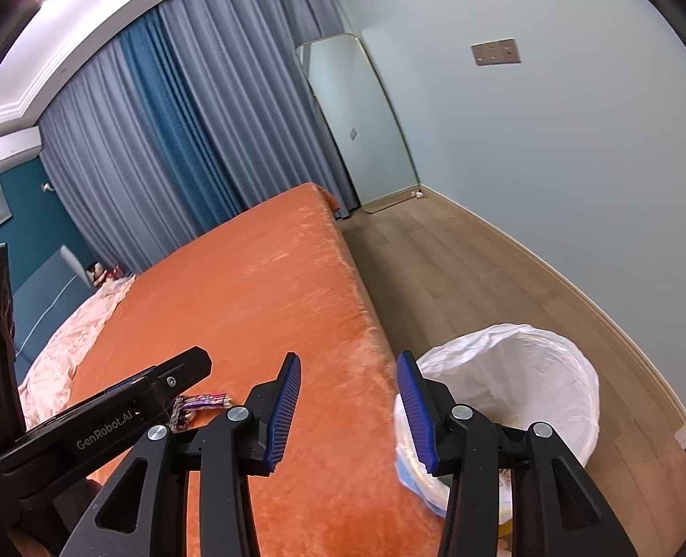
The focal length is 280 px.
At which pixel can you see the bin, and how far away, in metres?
(527, 367), 0.340 metres

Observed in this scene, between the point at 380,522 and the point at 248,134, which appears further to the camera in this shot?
the point at 248,134

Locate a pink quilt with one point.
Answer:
(71, 345)

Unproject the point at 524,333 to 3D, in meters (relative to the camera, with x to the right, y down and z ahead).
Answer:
(0.249, 0.073, 0.322)

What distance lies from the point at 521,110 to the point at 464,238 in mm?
817

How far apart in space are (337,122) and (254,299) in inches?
66.12

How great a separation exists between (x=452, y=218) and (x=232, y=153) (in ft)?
5.20

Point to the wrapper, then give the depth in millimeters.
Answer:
(198, 406), 435 millimeters

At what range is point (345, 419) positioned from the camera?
1.180 ft

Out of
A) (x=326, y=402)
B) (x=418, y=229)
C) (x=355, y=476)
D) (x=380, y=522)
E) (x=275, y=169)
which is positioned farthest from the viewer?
(x=275, y=169)

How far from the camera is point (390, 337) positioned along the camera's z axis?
109.6 centimetres

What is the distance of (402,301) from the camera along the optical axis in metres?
1.24

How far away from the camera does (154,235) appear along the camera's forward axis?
77.22 inches

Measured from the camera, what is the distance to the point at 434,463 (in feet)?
0.21

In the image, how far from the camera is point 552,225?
2.802 ft

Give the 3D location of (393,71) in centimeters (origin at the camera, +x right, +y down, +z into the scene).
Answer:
(32.7, -139.8, 149.1)

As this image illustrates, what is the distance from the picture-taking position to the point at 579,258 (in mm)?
755

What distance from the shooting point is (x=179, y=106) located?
1.49 m

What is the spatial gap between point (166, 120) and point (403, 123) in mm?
1767

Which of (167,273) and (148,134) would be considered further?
(148,134)
